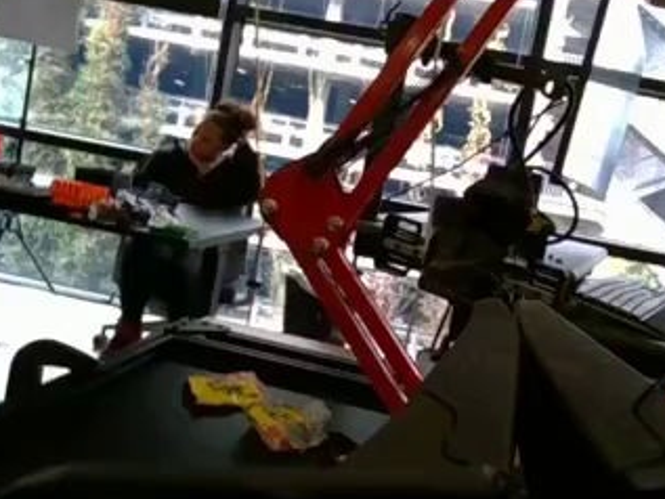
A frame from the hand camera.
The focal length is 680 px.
As seen in the photo, which lies farther from the camera: the spot at pixel x=494, y=407 or the spot at pixel x=642, y=351?
The spot at pixel x=642, y=351 is deeper.
Tell me the distance between the camera and the spot at pixel x=179, y=214. No need to be exact.
The depth is 8 ft.
Between the spot at pixel x=617, y=208 and the spot at pixel x=642, y=351, what's the distance? No need to be exact.
Straight line: 7 ft.
